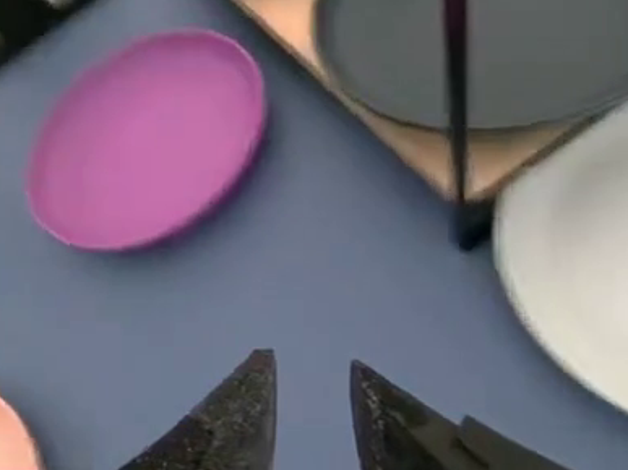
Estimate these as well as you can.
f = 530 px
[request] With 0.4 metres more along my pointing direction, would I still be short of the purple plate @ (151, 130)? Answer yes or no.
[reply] No.
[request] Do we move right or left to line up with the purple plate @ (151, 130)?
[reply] Left.
